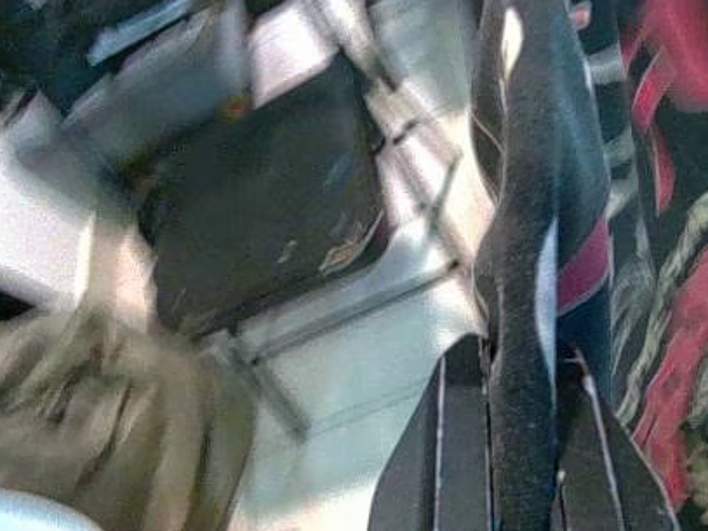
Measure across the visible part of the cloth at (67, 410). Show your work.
Physical size ≈ 25.1 cm
Opposite edges: (32, 493), (107, 316)
Size in pixels = √((107 - 32)² + (493 - 316)²) = 192 px
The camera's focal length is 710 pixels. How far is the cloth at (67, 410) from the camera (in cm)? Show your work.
Distance from the camera = focal length · physical size / size in pixels = 710 · 25.1 / 192 = 92.8 cm
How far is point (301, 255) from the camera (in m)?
0.850
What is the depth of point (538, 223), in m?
0.078
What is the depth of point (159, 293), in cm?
92.1
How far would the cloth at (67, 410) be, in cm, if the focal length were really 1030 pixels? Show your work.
Distance from the camera = focal length · physical size / size in pixels = 1030 · 25.1 / 192 = 134.7 cm
